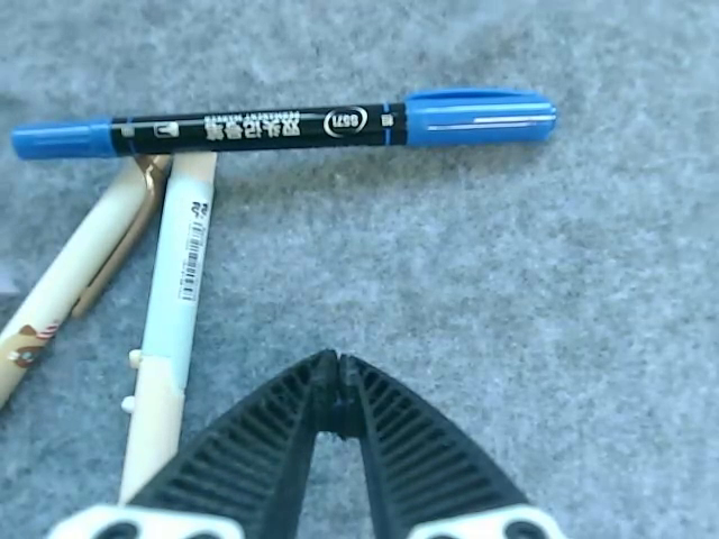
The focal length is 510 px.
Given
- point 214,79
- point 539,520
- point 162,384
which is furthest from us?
point 214,79

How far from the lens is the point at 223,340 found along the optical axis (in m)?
0.14

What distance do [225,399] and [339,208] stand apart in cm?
6.2

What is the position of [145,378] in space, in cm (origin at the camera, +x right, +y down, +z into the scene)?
(-5.9, 2.8, 13.2)

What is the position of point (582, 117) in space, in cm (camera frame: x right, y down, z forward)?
(5.9, -4.3, 14.3)

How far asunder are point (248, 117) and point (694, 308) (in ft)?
0.41

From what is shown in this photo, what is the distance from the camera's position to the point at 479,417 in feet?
0.44

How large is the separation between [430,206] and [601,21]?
2.89 inches

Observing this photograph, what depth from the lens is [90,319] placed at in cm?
14.5

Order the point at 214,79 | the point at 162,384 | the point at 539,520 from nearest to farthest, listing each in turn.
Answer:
the point at 539,520 → the point at 162,384 → the point at 214,79

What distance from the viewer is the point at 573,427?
0.13 meters

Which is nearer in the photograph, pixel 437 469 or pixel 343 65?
pixel 437 469

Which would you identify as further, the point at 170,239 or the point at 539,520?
the point at 170,239

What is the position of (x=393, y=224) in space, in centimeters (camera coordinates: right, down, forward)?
(0.6, -1.3, 14.3)

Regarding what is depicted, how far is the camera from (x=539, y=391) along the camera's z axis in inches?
5.26

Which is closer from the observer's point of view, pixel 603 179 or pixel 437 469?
pixel 437 469

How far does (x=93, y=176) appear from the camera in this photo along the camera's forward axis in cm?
15.1

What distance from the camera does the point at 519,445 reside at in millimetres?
132

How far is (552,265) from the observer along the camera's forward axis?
0.14 meters

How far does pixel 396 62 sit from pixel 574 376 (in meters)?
0.10

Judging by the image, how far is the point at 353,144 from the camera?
0.13 metres

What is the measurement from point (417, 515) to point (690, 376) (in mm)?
93

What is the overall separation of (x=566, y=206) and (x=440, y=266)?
3.8cm
